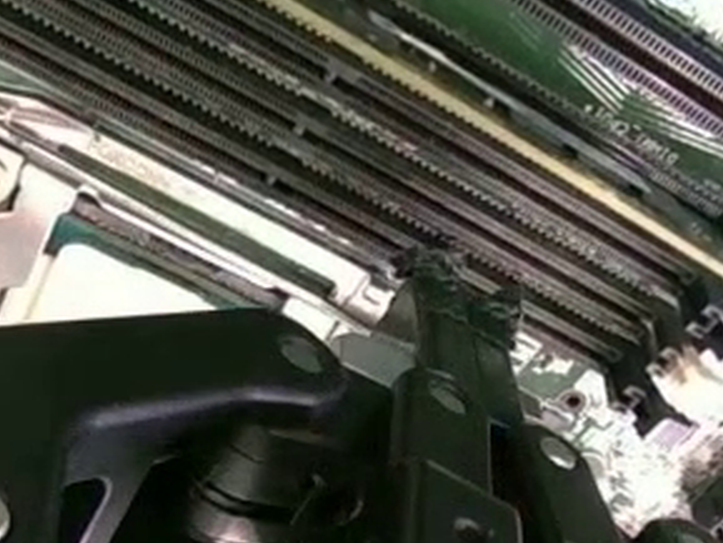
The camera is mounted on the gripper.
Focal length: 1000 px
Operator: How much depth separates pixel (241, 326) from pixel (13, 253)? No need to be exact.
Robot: 6 cm
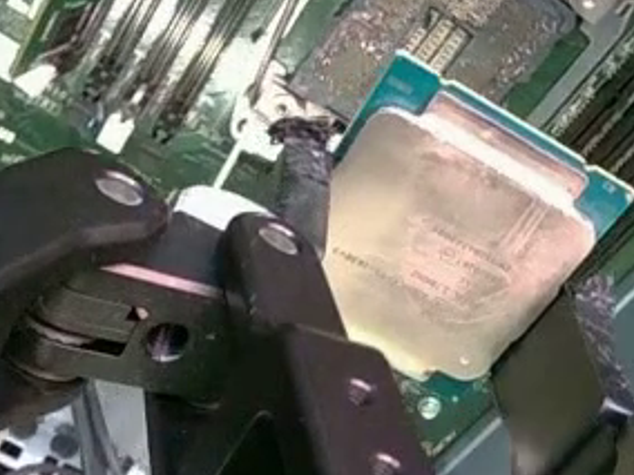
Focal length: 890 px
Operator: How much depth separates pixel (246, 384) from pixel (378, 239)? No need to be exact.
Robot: 5 cm
